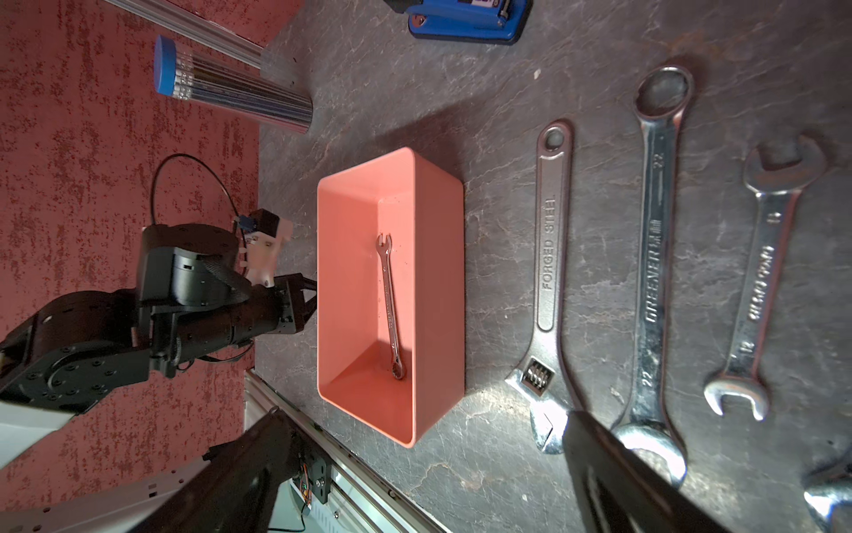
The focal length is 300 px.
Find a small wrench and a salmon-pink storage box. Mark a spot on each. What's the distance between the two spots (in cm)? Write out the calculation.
Small wrench: at (767, 261), depth ~ 17.0 cm
Salmon-pink storage box: at (397, 196), depth ~ 37.7 cm
Gap in the image plane ~ 23.9 cm
Depth gap = 37.7 - 17.0 = 20.7 cm
Distance = sqrt(gap in the image plane**2 + depth gap**2) = sqrt(23.9**2 + 20.7**2) = 31.6 cm
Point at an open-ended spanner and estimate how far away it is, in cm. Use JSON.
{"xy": [664, 93], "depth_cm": 20.1}
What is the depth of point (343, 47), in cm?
46.8
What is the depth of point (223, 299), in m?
0.29
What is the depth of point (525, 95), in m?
0.27
